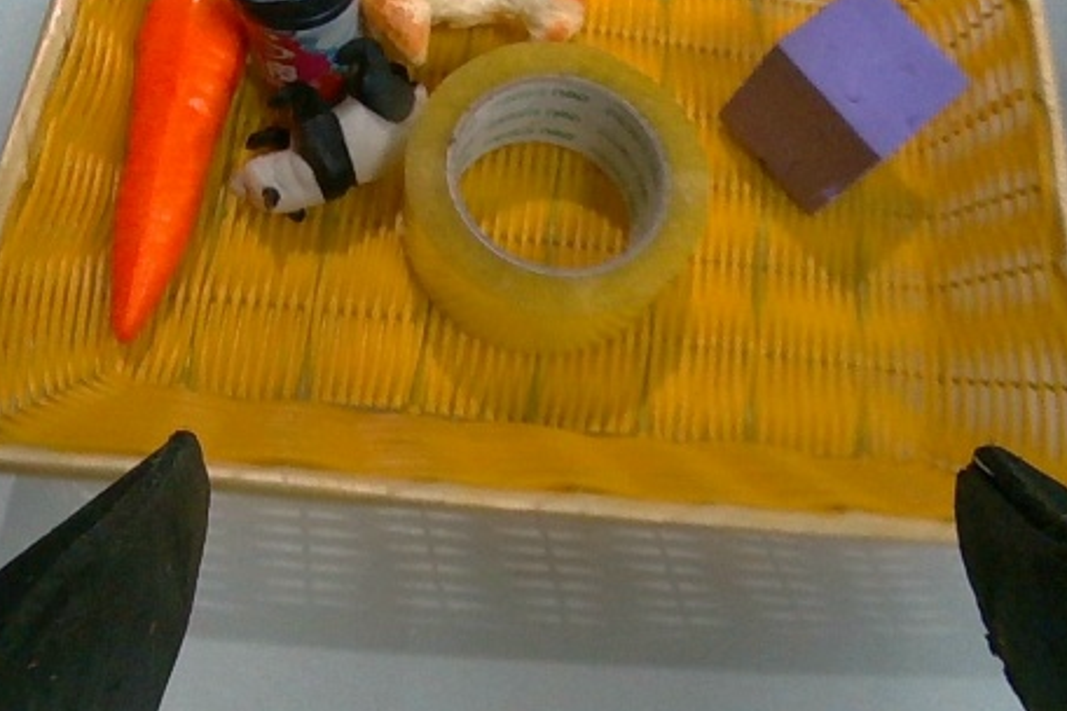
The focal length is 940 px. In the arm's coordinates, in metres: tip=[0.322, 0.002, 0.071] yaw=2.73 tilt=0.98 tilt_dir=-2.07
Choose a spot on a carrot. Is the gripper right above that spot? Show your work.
Carrot: at (179, 150)
Where the gripper would land: (398, 641)
Error right in the picture ~ -0.092 m
Error up in the picture ~ 0.160 m
Picture right, in the arm's axes = (cos(yaw), sin(yaw)) = (cos(2.73), sin(2.73)) = (-0.916, 0.400)
Picture up, in the arm's axes = (-sin(yaw), cos(yaw)) = (-0.400, -0.916)
Move = error right * picture right + error up * picture up = -0.092 * (-0.916, 0.400) + 0.160 * (-0.400, -0.916) = (0.020, -0.183) m
Goal = tip + move = (0.322, 0.002) + (0.020, -0.183) = (0.342, -0.181) m
Distance to move = sqrt(0.020**2 + (-0.183)**2) = 0.184 m
Lined up (within 0.02 m)? 0.184 >= 0.02, so no
